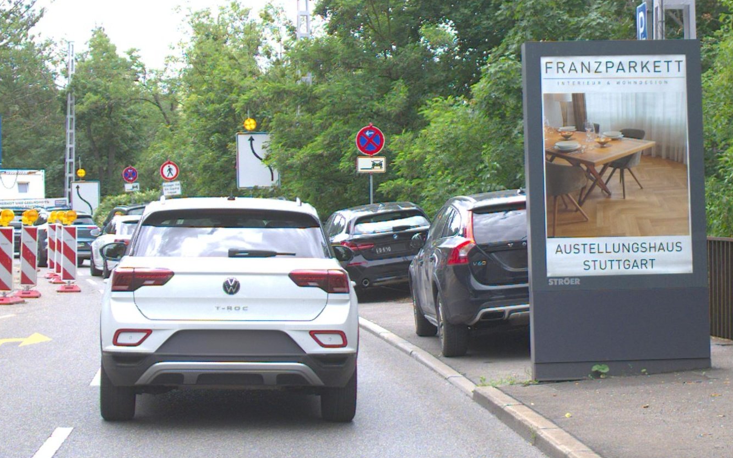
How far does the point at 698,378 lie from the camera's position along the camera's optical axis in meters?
14.4

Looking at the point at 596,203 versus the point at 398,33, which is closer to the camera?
the point at 596,203

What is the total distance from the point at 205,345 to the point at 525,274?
6.17 m

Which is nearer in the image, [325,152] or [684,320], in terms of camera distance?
[684,320]

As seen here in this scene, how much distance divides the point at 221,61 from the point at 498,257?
49390 mm

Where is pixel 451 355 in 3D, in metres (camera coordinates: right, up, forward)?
(0.82, -1.22, 18.20)

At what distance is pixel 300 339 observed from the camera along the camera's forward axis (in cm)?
1203

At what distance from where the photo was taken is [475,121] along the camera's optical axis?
3509 cm

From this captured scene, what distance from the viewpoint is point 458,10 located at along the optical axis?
153ft

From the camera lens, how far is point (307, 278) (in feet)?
39.7

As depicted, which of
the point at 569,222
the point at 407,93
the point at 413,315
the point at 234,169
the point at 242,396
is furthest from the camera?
the point at 234,169

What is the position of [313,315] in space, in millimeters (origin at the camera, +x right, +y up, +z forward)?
(-339, -549, 12117)

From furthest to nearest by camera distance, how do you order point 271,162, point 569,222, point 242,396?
1. point 271,162
2. point 569,222
3. point 242,396

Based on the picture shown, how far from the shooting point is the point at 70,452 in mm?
11419

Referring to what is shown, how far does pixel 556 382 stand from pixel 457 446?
2633 millimetres

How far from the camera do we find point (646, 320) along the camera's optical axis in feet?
48.1

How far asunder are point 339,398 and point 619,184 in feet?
11.1

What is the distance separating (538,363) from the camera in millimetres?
17271

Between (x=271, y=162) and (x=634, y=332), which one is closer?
(x=634, y=332)

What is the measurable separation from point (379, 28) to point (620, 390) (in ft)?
104

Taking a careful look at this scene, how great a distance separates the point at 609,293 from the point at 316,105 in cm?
3695

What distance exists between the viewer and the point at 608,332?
14.7 m

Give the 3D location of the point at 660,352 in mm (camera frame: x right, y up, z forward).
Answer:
(2282, -951, 14658)
